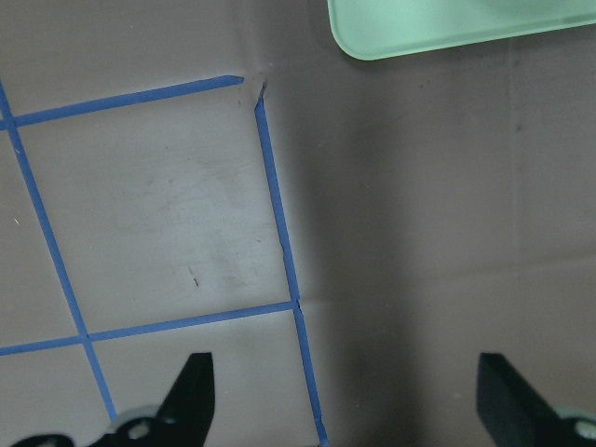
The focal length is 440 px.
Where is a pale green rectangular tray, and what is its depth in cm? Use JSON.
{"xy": [371, 30], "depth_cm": 39.8}
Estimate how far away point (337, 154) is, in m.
0.433
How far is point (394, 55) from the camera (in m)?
0.401
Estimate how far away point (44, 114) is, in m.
0.420
